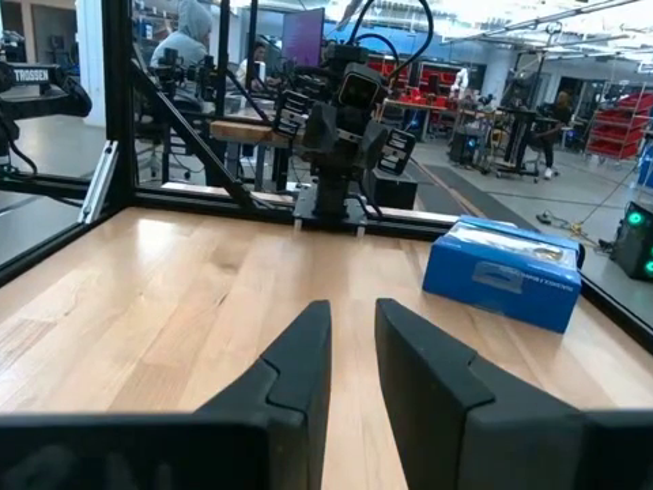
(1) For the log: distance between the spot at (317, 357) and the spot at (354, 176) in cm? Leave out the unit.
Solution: 68.5
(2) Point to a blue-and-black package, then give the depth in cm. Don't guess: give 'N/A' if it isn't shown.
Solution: (504, 276), 52.4 cm
